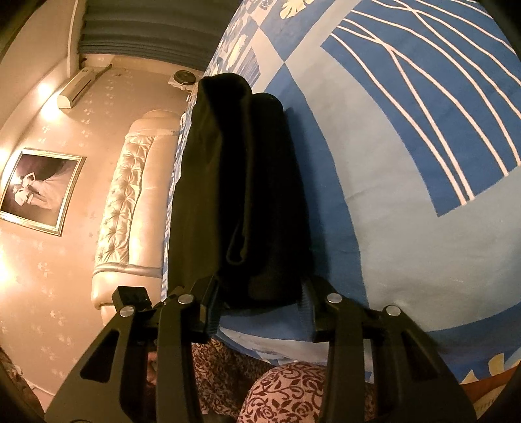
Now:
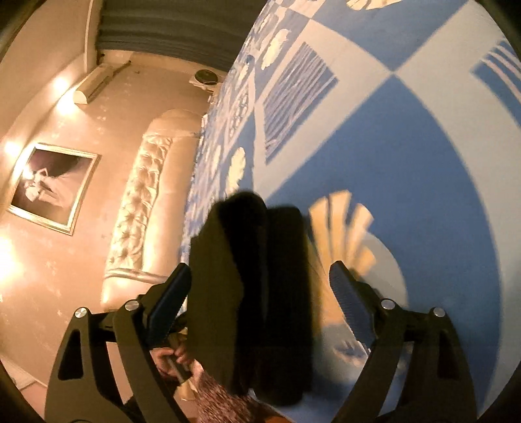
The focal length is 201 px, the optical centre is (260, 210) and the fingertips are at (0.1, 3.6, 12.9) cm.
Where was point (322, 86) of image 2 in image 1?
[253, 79]
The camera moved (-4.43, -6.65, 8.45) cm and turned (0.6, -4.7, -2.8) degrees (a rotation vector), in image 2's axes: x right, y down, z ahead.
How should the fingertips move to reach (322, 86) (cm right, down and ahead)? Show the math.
Match in image 1: (253, 79)
Lens distortion: too large to triangulate
Depth: about 17.3 cm
Right of the camera: about 6.5 cm
Down from the camera: about -13.0 cm
Offset = (right, down, depth) - fingertips = (6.5, -13.0, 17.3) - (0.1, 3.6, 12.9) = (6.4, -16.6, 4.4) cm
If I closed now, would that point be between the fingertips? no
